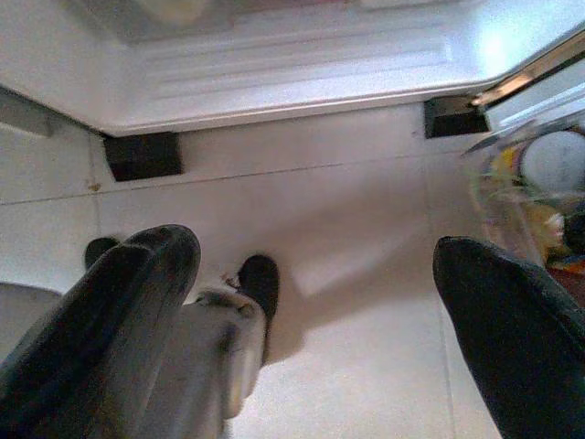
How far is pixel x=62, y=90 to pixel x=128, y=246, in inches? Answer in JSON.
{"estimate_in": 18.5}
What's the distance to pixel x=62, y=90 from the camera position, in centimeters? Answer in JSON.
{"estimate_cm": 44.4}
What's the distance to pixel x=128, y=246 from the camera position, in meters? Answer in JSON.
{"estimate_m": 0.076}
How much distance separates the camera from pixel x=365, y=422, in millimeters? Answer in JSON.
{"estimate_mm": 632}
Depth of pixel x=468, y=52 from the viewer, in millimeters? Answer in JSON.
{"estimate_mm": 566}
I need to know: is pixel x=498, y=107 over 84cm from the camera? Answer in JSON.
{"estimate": false}
